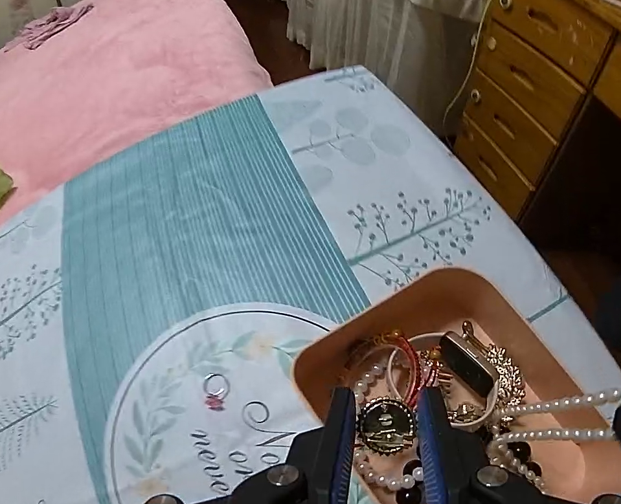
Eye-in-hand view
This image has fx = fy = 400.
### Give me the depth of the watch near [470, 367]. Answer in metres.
roughly 0.207 m

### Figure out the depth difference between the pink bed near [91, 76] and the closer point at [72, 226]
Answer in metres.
roughly 0.441 m

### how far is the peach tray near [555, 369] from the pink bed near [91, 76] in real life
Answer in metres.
roughly 1.024 m

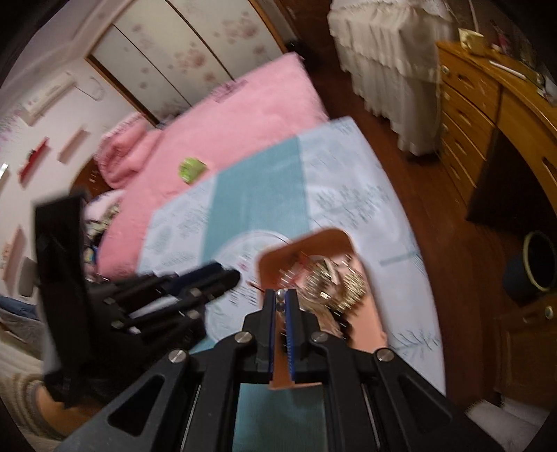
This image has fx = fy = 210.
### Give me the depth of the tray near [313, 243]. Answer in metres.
roughly 0.276 m

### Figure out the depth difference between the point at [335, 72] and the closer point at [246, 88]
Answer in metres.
roughly 0.676 m

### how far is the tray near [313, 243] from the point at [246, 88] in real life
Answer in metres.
roughly 1.462 m

